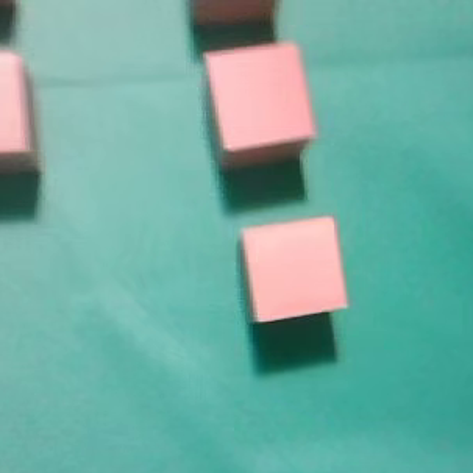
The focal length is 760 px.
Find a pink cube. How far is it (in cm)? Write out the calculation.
Position in the image: (259, 89)
Edge pixels: (253, 47), (271, 161)
Size in the image = sqrt((271 - 253)^2 + (161 - 47)^2) = 115 px
True size ≈ 3.7 cm
Distance = focal length * true size / size in the image = 760 * 3.7 / 115 = 24.5 cm
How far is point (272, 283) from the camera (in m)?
0.25
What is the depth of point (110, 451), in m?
0.27
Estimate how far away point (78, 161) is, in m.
0.26
